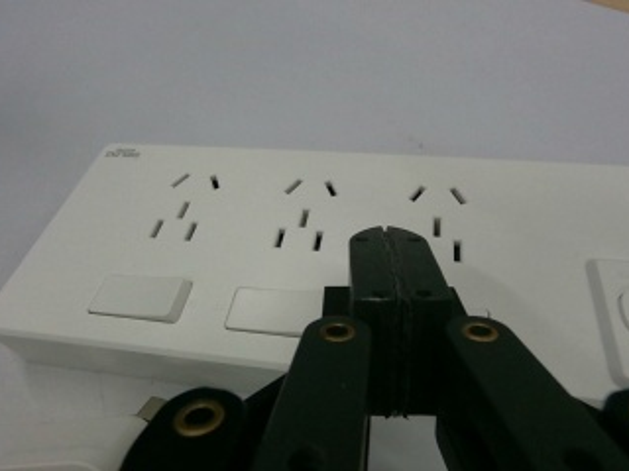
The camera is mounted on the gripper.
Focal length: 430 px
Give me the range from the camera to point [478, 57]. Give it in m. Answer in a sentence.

Point [478, 57] appears at a camera distance of 0.232 m.

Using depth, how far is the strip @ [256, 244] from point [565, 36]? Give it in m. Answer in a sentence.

The direct distance between the strip @ [256, 244] and point [565, 36] works out to 0.224 m.

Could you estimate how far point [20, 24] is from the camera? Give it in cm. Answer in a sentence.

Point [20, 24] has a depth from the camera of 32.7 cm.

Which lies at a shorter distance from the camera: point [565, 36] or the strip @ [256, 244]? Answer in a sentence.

Between point [565, 36] and the strip @ [256, 244], the lens is nearest to the strip @ [256, 244].

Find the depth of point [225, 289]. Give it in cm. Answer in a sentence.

Looking through the camera, point [225, 289] is about 13.1 cm away.

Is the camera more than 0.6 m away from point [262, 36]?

No

